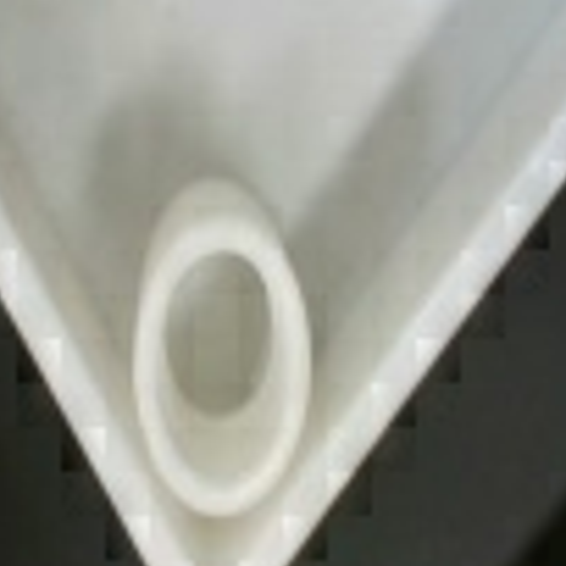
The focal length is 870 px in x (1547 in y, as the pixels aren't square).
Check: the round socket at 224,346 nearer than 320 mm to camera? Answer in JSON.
{"answer": true}

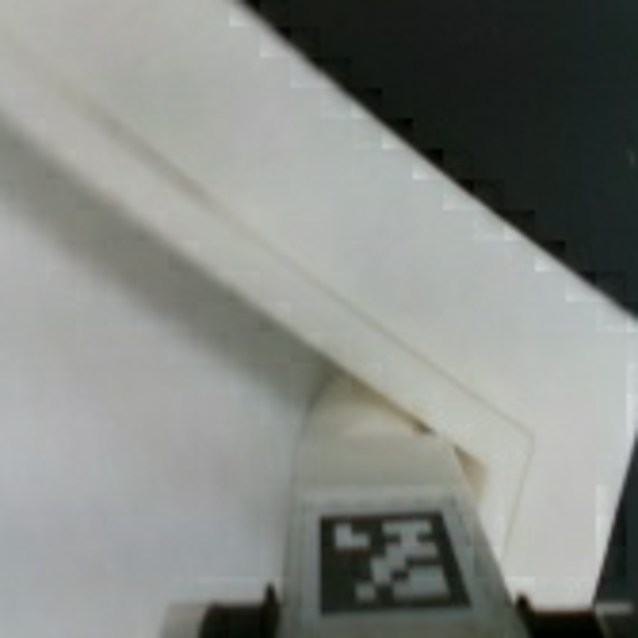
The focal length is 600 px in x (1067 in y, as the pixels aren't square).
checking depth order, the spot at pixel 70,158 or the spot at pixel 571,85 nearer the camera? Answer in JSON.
{"answer": "spot at pixel 70,158"}

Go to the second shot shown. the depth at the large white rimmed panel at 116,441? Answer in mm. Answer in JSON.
{"answer_mm": 147}

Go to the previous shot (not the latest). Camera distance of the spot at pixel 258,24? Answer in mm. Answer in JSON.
{"answer_mm": 180}

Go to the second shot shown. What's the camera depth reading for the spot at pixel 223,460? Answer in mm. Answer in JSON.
{"answer_mm": 147}

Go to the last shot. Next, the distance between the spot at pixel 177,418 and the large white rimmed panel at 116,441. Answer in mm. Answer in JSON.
{"answer_mm": 15}

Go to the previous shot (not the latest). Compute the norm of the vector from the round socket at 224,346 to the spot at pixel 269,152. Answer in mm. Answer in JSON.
{"answer_mm": 25}

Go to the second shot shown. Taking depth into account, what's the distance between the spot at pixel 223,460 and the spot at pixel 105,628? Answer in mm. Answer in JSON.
{"answer_mm": 38}

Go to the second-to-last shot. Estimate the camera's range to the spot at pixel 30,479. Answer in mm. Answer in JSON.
{"answer_mm": 187}

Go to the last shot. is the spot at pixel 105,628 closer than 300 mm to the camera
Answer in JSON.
{"answer": true}

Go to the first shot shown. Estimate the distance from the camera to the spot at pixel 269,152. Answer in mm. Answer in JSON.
{"answer_mm": 184}

